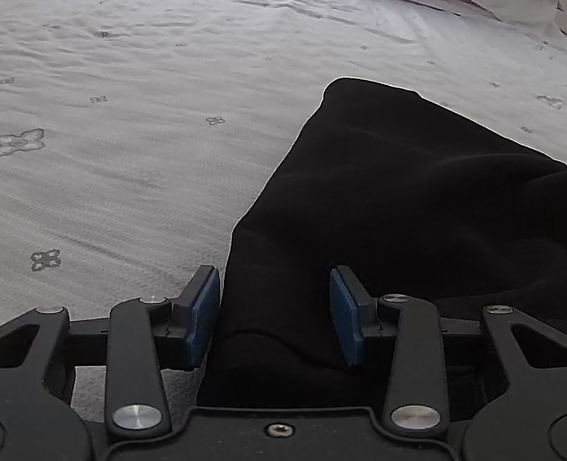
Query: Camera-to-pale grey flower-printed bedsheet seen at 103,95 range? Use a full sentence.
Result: The camera is 30.5 cm from the pale grey flower-printed bedsheet seen at 103,95.
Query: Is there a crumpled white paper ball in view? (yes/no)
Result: No.
